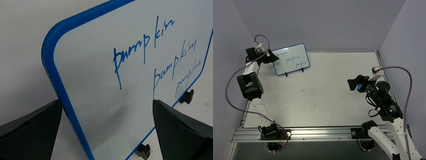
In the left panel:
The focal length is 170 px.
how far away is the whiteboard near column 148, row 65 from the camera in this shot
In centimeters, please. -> I'd say 18.1 centimeters.
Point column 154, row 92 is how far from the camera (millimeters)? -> 219 millimeters from the camera.
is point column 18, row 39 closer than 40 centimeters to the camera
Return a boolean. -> true
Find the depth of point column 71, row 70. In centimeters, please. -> 11.2 centimeters or so.
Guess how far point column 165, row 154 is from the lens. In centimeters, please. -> 11.3 centimeters.
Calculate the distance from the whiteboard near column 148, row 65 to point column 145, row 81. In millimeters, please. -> Roughly 19 millimeters.
